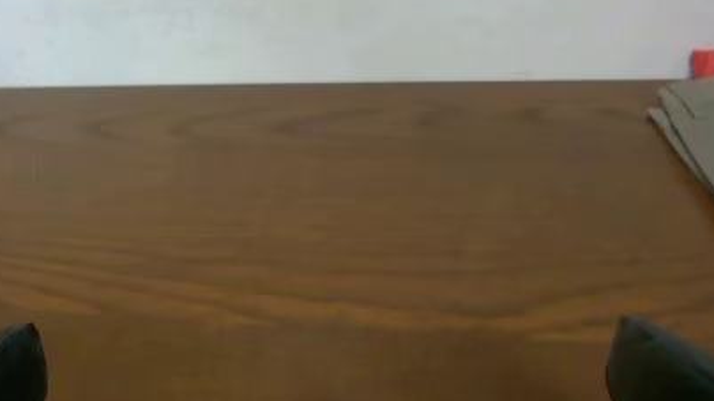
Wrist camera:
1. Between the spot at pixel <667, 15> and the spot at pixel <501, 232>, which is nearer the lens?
spot at pixel <501, 232>
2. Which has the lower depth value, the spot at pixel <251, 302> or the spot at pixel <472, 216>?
spot at pixel <251, 302>
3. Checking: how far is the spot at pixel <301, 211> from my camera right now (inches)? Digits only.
16.7
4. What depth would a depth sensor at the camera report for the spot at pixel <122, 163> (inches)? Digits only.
19.4
